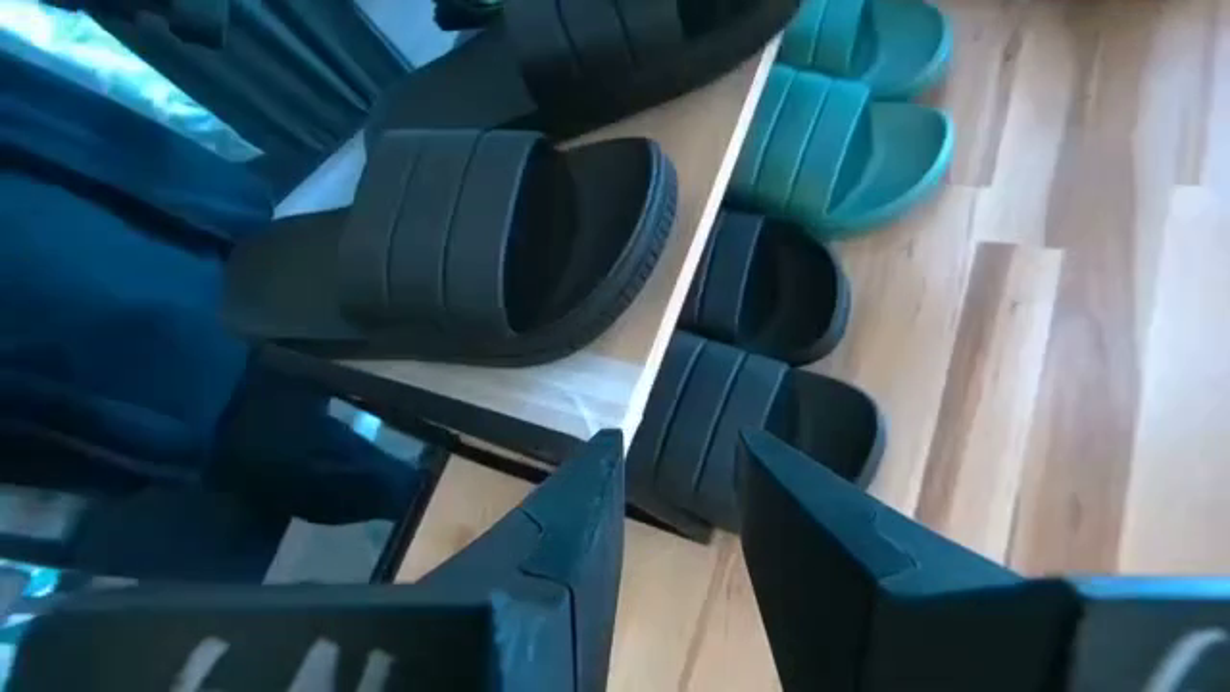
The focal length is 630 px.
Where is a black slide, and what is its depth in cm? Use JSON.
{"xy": [485, 260], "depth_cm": 25.0}
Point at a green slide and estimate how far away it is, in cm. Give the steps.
Position in the image: (842, 154)
Endpoints: (818, 234), (868, 89)
Apparent span = √((868 − 818)² + (234 − 89)²) = 153 px
True span ≈ 10.2 cm
Distance = focal length × true span ÷ apparent span = 630 × 10.2 ÷ 153 = 42.0 cm
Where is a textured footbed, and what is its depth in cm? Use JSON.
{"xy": [283, 277], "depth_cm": 32.6}
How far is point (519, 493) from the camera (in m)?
0.437
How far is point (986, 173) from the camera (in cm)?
39.4
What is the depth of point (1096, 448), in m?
0.312
